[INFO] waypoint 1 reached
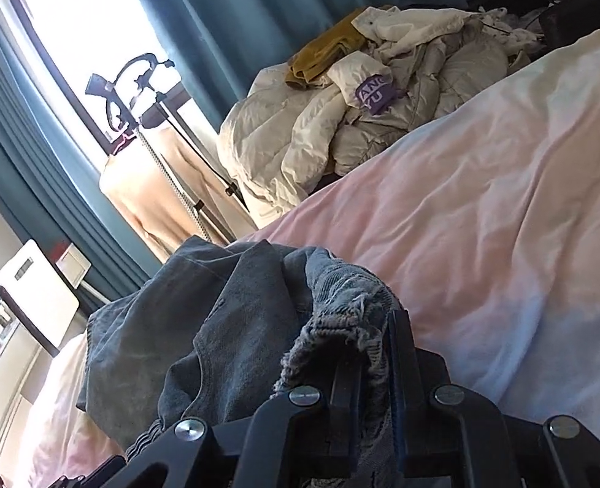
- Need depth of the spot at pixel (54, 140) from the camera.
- The estimated depth of the spot at pixel (54, 140) from the camera is 1.422 meters.
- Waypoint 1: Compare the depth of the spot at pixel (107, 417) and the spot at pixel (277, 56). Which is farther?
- For the spot at pixel (107, 417) versus the spot at pixel (277, 56), the deeper object is the spot at pixel (277, 56).
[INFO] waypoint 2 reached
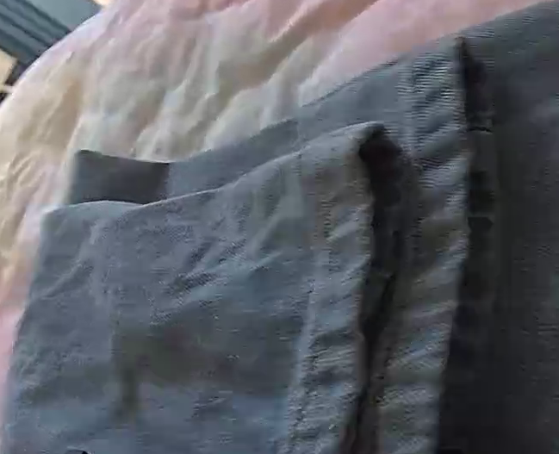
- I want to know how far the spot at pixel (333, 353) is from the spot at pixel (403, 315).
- The segment joining the spot at pixel (333, 353) and the spot at pixel (403, 315) has a length of 0.017 meters.
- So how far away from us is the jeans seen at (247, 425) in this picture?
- From the lens, the jeans seen at (247, 425) are about 0.119 meters away.
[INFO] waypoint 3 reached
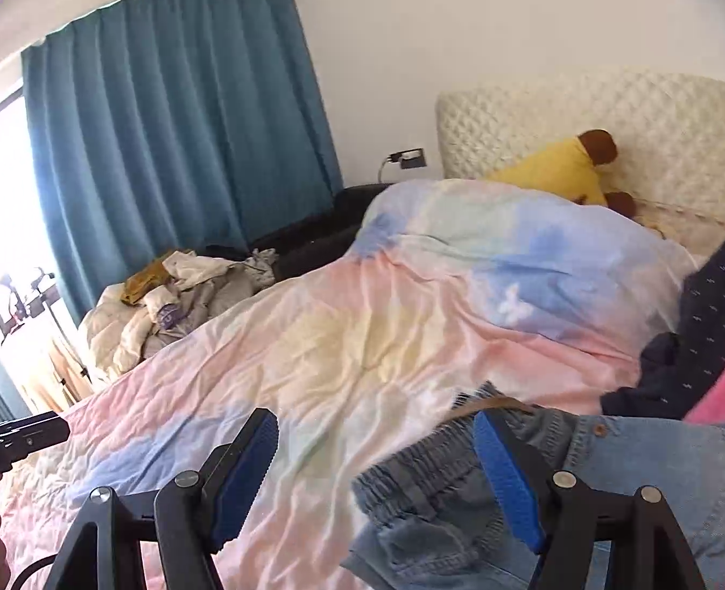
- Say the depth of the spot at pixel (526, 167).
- In camera coordinates, the spot at pixel (526, 167) has a depth of 0.691 meters.
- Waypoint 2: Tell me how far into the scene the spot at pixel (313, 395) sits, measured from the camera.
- The spot at pixel (313, 395) appears at a camera distance of 0.106 meters.
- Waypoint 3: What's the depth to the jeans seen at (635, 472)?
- Relative to the camera, the jeans seen at (635, 472) sit at a depth of 0.165 meters.
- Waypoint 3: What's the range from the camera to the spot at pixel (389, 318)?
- Looking through the camera, the spot at pixel (389, 318) is about 0.621 meters away.
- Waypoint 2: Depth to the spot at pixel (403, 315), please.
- The estimated depth of the spot at pixel (403, 315) from the camera is 0.108 meters.
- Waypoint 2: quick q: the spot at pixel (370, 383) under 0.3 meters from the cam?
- Yep.
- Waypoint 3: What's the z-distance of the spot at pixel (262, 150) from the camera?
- The camera depth at the spot at pixel (262, 150) is 1.663 meters.
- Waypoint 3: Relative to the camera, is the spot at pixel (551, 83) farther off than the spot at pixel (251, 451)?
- Yep.
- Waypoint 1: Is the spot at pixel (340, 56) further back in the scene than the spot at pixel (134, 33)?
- Nope.
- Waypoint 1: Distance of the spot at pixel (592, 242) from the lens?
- The depth of the spot at pixel (592, 242) is 0.221 meters.
